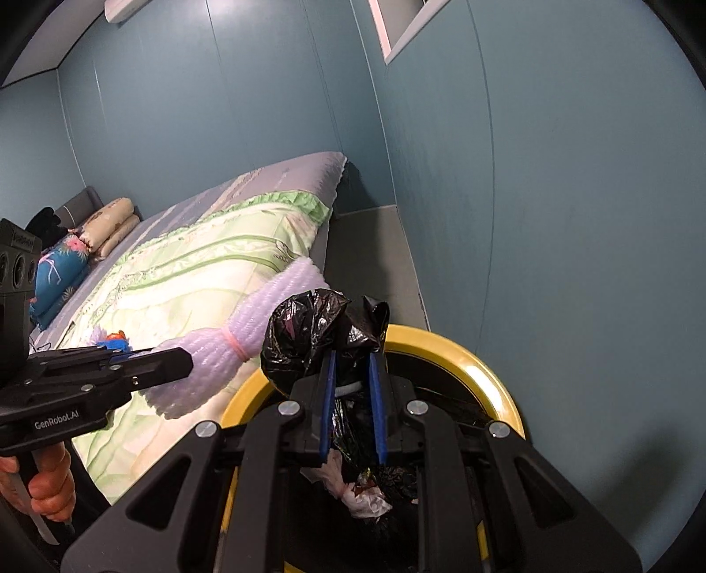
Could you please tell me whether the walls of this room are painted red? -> No, the walls are blue-grey.
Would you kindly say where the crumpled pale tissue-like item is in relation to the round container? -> The crumpled pale item is inside the round container.
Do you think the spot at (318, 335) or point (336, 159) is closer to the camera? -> the spot at (318, 335)
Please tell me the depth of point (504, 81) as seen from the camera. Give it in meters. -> roughly 0.128 meters
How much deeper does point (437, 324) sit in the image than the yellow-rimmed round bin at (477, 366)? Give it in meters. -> roughly 0.545 meters
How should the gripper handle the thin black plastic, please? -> Pinch it gently to avoid tearing.
